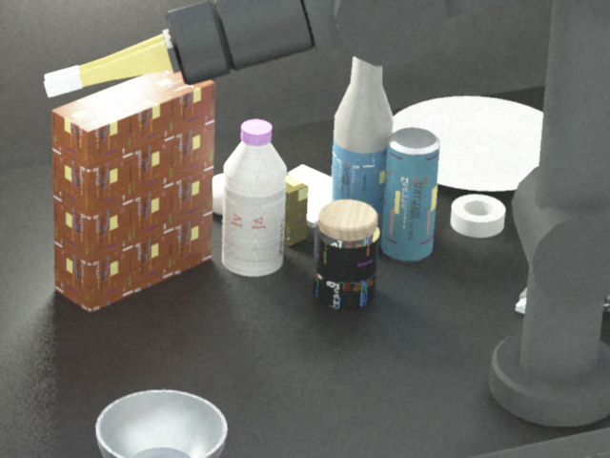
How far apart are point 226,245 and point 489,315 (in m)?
0.276

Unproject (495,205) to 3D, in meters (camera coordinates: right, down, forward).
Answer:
(0.201, -0.025, 2.555)

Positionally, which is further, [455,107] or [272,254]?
[455,107]

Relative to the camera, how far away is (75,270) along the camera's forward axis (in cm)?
237.5

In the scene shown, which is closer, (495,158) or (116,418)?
(116,418)

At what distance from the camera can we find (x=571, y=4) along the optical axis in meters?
2.058

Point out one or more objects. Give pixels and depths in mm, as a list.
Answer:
- can [410,194]: 2440 mm
- box [132,187]: 2350 mm

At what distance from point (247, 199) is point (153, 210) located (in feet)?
0.311

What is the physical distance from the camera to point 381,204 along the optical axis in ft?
8.160

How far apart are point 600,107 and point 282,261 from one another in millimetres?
489

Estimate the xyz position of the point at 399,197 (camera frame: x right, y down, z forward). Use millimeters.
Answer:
(96, -31, 2446)

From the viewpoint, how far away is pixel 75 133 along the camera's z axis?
7.525 feet

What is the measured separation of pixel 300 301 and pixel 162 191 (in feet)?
0.584

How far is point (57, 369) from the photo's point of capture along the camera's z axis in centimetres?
229.8

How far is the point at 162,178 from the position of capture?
2.376 metres

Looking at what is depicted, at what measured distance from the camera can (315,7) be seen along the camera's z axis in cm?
204.3

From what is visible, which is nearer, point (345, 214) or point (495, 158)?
point (345, 214)

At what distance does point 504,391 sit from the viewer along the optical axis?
7.404 feet
